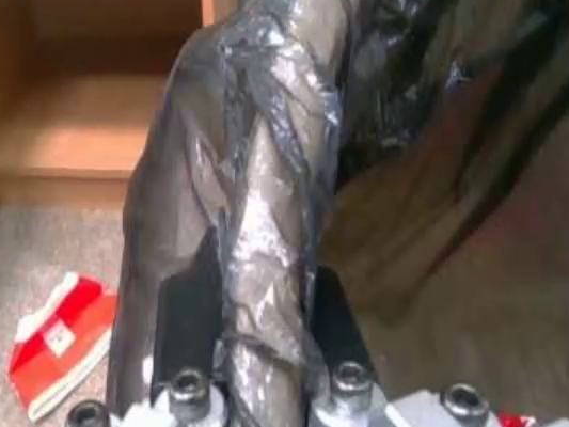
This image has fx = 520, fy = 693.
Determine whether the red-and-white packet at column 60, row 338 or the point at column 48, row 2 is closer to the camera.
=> Closer: the red-and-white packet at column 60, row 338
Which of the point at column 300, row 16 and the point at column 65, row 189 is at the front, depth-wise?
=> The point at column 300, row 16 is nearer the lens.
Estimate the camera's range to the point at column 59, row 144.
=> Around 75.6 cm.
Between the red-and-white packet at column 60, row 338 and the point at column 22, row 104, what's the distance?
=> Around 36.0 cm.
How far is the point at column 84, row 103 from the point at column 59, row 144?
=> Somewhere around 8.4 cm.
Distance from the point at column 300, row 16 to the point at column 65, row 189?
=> Close to 70.5 cm.
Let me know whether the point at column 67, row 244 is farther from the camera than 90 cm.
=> No
